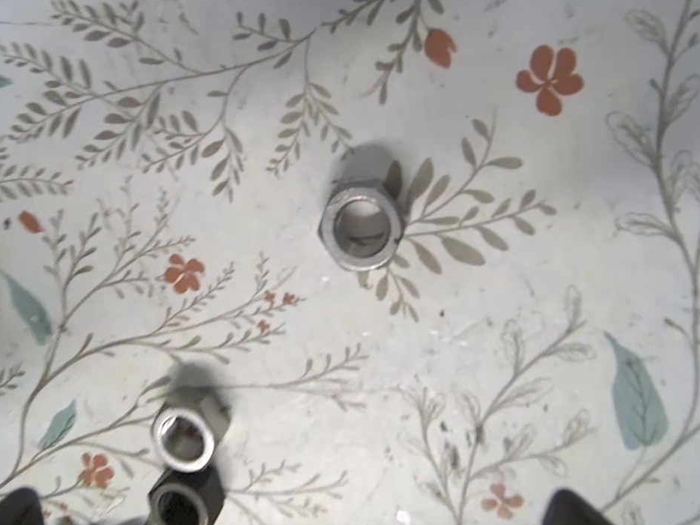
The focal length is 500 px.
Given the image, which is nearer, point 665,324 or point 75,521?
point 665,324

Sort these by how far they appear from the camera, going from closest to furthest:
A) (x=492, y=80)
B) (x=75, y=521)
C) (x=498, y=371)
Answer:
(x=492, y=80) → (x=498, y=371) → (x=75, y=521)

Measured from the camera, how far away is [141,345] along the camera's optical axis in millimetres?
182

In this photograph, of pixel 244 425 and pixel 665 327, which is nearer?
pixel 665 327

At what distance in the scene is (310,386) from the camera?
0.18m

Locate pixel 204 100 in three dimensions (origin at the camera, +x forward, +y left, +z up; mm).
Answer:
(158, 49, 50)

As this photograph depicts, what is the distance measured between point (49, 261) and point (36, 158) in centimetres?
3.6

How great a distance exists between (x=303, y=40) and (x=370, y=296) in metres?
0.08

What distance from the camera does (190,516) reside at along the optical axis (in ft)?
0.60

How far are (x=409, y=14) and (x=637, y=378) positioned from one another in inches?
4.74

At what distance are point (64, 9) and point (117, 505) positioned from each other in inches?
6.99

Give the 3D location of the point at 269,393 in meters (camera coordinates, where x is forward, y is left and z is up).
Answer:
(0.179, 0.030, -0.043)

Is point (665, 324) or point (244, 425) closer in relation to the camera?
point (665, 324)

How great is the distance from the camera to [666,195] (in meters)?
0.15

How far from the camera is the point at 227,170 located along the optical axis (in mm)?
162

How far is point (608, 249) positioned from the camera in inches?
6.05

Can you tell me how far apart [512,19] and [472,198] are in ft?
0.16

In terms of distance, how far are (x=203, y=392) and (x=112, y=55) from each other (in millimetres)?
115

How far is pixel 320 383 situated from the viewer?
0.576 ft

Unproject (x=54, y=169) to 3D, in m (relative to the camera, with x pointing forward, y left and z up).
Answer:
(0.170, 0.108, 0.032)

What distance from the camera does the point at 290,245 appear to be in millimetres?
166

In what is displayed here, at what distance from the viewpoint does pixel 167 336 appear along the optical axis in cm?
18.0

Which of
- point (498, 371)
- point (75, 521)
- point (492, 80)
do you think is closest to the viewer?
point (492, 80)
